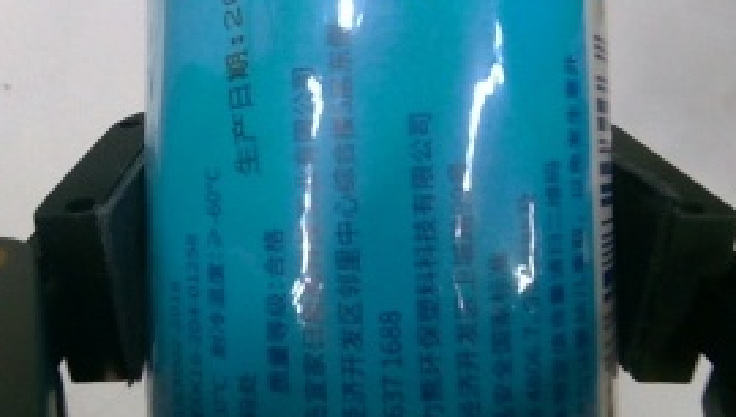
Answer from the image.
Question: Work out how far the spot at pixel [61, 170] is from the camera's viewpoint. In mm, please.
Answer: 246mm.

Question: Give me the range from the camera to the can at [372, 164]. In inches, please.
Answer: 2.5in.

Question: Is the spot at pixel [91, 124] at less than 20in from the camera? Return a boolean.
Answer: True

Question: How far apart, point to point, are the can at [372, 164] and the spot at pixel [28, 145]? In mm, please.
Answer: 237mm.

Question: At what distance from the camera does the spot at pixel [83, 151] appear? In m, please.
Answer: 0.248m.

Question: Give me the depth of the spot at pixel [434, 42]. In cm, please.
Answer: 6.2cm.

